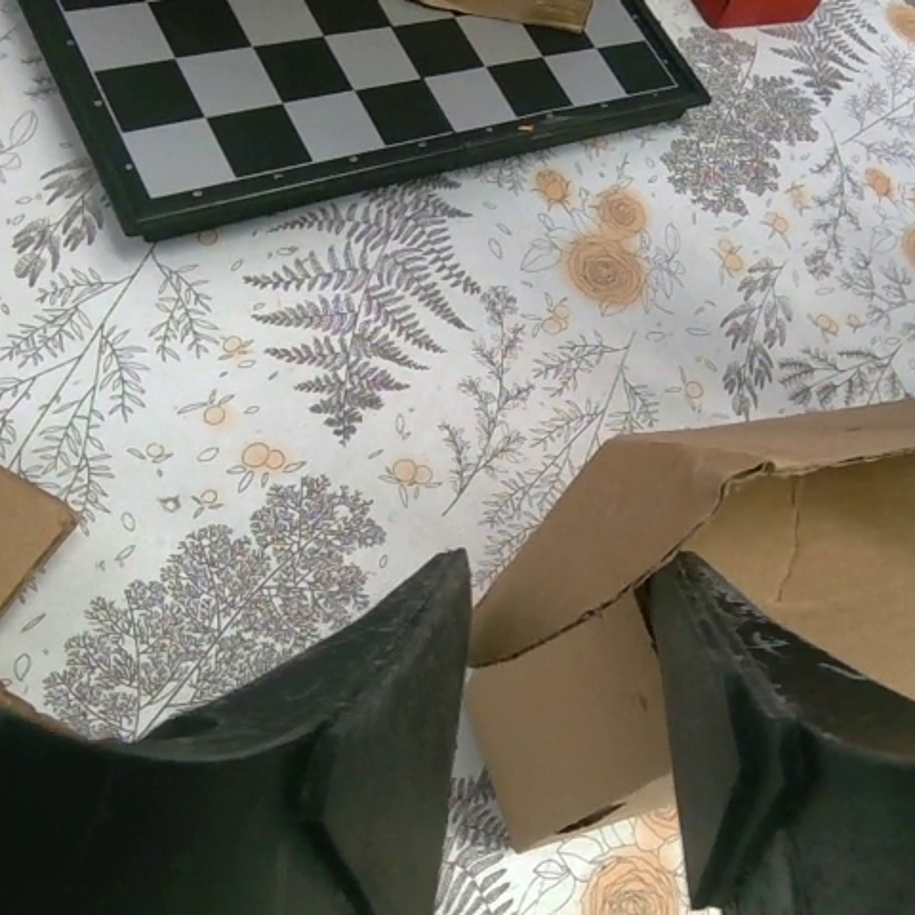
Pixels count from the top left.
Compared with the spot now at the image centre, does the checkered board at pixel 260,105 slip out of the picture earlier or later when the camera turns left?
later
To move the checkered board at pixel 260,105 off the picture by the shortest route, should it be slid left or right?
left
